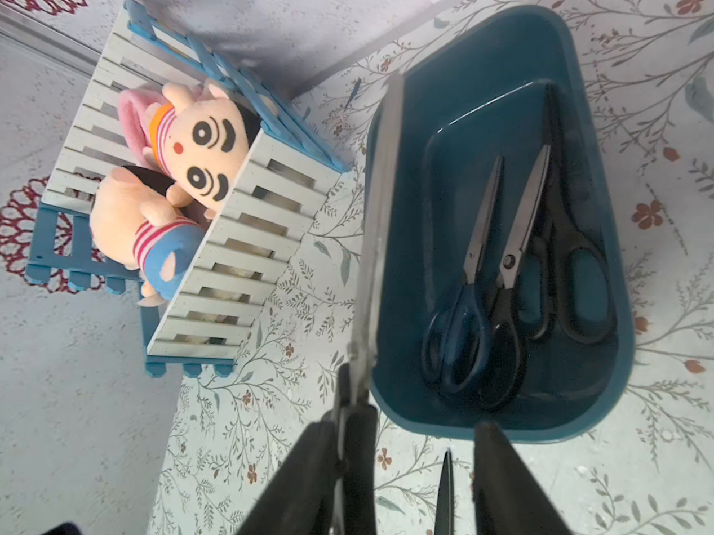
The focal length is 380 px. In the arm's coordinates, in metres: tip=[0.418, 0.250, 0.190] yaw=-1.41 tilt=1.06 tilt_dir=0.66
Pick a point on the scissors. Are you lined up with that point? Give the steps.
Scissors: pixel (557, 241)
Spot straight below the gripper: (559, 429)
Gap right in the image ≈ -0.004 m
Gap up in the image ≈ 0.104 m
Image right, in the arm's axes = (cos(yaw), sin(yaw)) = (cos(-1.41), sin(-1.41)) = (0.160, -0.987)
Image up, in the arm's axes = (-sin(yaw), cos(yaw)) = (0.987, 0.160)
Move = gap right × image right + gap up × image up = -0.004 × (0.160, -0.987) + 0.104 × (0.987, 0.160) = (0.102, 0.021) m
New position = tip + move = (0.418, 0.250) + (0.102, 0.021) = (0.520, 0.271) m
Length of the move = √(0.102² + 0.021²) = 0.104 m
Lined up (within 0.02 m)? 0.104 ≥ 0.02, so no
